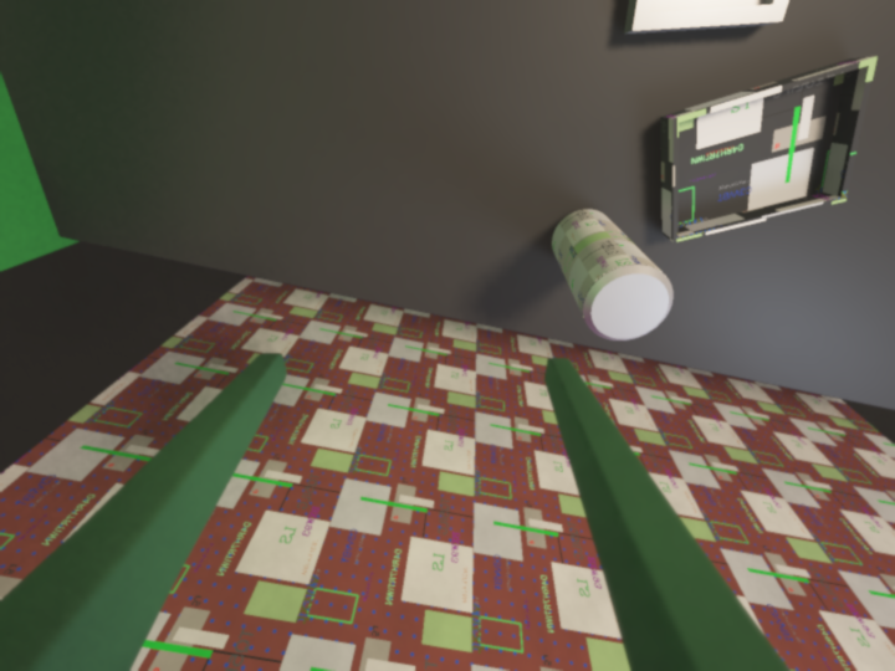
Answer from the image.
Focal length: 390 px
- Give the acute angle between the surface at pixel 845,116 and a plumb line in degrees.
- 0°
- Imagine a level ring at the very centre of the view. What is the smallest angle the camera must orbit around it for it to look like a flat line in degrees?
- 57°
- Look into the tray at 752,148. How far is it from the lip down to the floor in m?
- 0.02 m
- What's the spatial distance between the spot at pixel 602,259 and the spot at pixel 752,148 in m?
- 0.18 m
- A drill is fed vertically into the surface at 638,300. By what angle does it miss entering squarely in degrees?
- 0°
